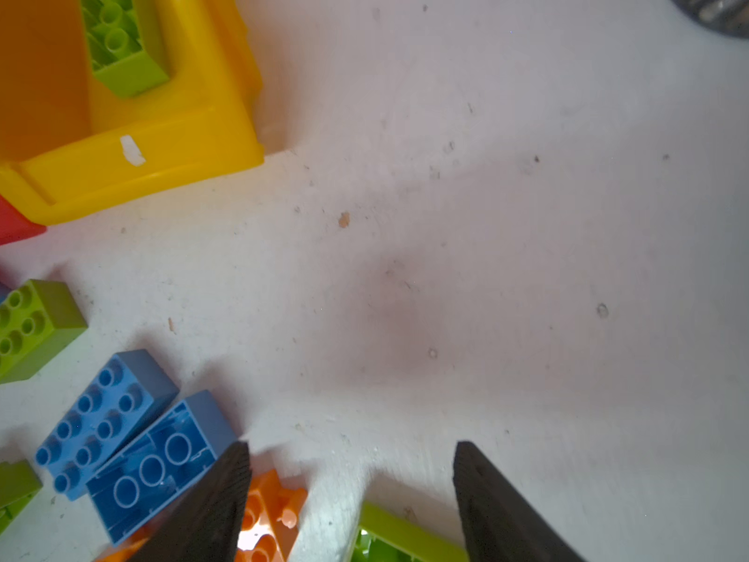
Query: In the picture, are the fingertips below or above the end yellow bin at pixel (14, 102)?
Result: below
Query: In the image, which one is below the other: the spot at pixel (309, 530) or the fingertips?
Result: the spot at pixel (309, 530)
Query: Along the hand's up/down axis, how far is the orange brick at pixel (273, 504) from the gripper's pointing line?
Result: down: 2.5 inches
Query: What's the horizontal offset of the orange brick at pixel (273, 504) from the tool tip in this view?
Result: left: 1.5 inches
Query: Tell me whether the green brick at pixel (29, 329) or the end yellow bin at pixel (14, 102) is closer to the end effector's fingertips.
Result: the green brick
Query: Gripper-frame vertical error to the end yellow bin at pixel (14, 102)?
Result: up: 3.6 inches
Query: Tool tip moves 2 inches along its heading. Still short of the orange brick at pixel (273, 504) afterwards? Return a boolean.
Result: false
